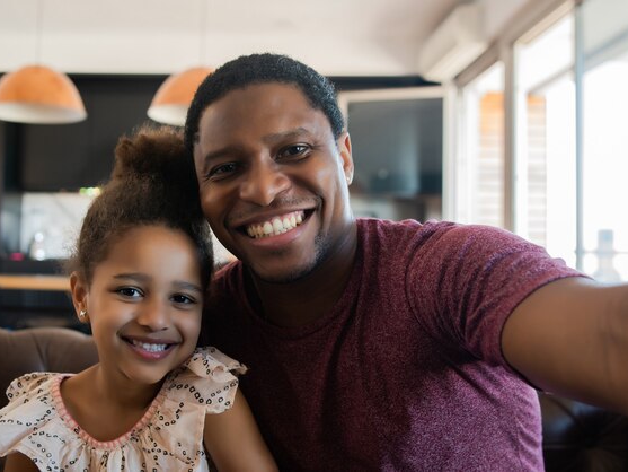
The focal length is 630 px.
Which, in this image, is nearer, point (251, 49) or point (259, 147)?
point (259, 147)

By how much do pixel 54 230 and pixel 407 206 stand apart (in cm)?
355

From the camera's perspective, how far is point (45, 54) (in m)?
5.76

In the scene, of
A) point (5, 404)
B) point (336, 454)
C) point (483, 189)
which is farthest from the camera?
point (483, 189)

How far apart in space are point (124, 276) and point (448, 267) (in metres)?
0.60

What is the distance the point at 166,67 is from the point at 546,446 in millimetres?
5118

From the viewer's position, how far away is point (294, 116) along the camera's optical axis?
3.54 ft

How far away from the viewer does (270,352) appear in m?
1.14

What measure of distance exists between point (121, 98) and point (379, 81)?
98.4 inches

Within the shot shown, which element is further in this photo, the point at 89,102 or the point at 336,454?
the point at 89,102

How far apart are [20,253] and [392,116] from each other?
3864 mm

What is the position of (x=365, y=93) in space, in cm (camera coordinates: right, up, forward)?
(44, 122, 537)

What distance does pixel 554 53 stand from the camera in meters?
4.43

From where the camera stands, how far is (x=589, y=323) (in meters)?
0.61

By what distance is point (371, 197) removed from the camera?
605cm

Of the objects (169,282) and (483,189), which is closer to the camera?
(169,282)

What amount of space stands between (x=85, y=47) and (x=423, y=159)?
10.7 ft

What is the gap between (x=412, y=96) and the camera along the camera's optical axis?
17.5 feet

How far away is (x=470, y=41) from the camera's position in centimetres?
449

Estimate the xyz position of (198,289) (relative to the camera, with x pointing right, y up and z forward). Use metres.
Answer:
(-0.22, -0.10, 1.18)

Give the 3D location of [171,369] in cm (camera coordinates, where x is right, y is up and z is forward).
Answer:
(-27, -25, 119)

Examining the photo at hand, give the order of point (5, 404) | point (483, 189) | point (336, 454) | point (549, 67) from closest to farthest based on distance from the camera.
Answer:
point (336, 454) → point (5, 404) → point (549, 67) → point (483, 189)

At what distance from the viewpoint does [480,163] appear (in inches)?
218
